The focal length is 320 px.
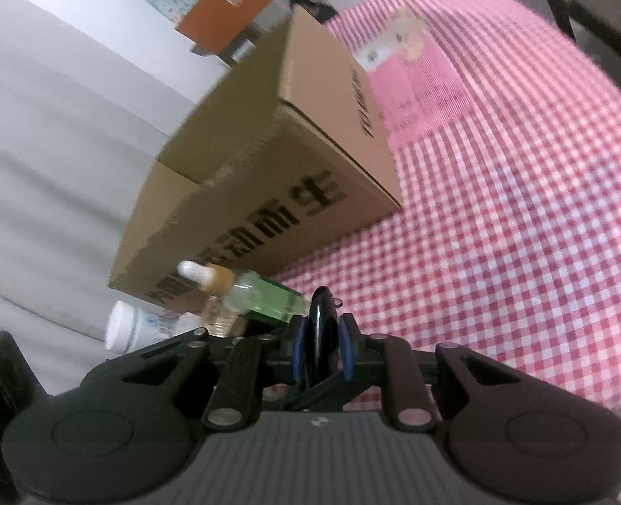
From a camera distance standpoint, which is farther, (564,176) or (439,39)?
(439,39)

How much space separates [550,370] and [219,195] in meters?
0.229

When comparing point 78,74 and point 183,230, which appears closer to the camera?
point 183,230

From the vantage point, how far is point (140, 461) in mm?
40

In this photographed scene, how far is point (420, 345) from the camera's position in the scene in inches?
7.24

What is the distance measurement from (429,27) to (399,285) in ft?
0.998

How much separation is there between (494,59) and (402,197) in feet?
0.531

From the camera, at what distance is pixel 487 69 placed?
0.729 ft

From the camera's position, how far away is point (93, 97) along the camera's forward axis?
1222 millimetres

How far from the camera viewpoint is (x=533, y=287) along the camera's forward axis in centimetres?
14.7

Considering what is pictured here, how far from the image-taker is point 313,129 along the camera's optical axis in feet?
0.597

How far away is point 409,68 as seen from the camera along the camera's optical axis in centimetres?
30.5

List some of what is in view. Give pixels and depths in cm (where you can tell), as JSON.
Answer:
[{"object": "flat black oval fob", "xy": [323, 328]}, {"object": "white plastic bottle", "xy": [134, 328], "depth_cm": 28.1}]

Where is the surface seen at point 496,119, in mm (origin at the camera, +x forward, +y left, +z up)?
(202, -142, 101)

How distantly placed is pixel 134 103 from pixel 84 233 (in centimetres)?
71.1

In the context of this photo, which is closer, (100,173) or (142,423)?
(142,423)

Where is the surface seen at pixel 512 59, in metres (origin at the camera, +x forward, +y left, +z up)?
(0.205, -0.175, 0.168)

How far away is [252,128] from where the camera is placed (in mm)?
417
